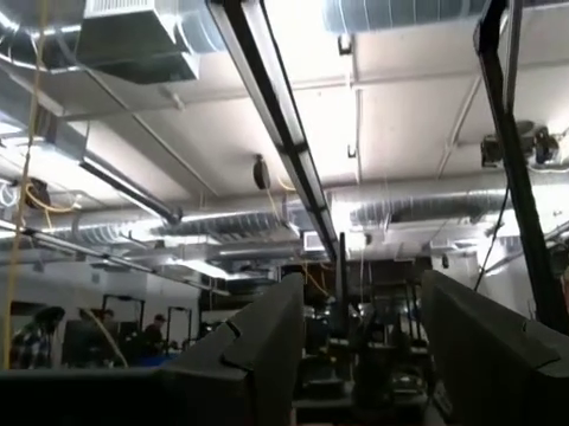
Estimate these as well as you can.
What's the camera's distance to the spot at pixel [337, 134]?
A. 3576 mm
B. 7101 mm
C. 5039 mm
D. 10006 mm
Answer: A
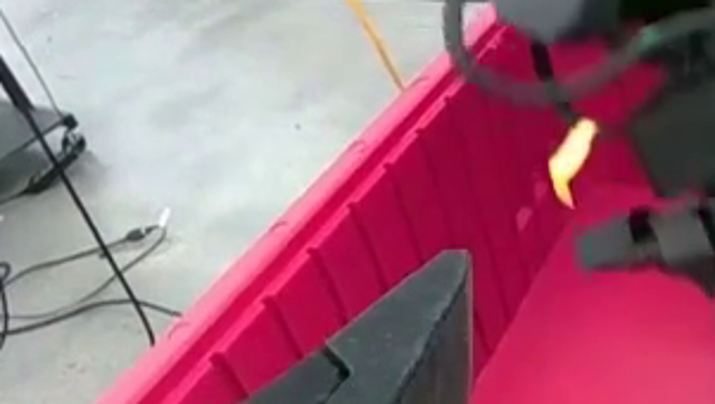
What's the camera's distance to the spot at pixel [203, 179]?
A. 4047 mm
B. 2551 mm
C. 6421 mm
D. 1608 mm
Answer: B
